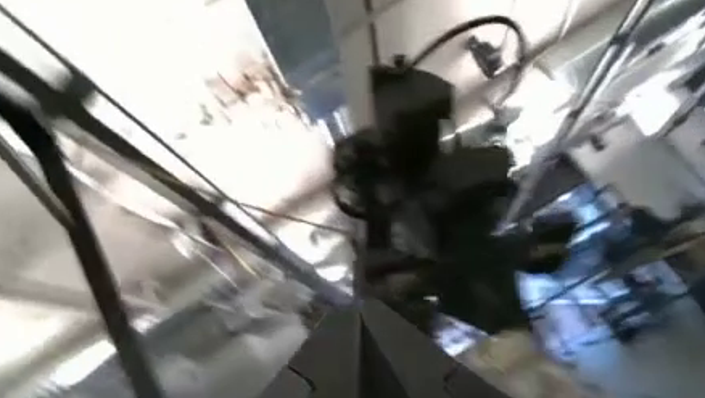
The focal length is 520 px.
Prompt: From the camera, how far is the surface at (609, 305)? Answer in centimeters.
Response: 447.1 centimeters.

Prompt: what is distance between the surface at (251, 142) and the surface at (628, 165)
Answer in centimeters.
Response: 339.7 centimeters.

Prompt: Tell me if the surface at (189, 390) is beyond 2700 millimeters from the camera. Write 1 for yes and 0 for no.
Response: 1

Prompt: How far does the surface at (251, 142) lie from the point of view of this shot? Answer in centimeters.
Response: 359.2 centimeters.

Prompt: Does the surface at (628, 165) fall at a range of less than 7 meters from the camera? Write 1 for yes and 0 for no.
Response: 1

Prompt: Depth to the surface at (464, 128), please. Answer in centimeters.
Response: 469.1 centimeters.

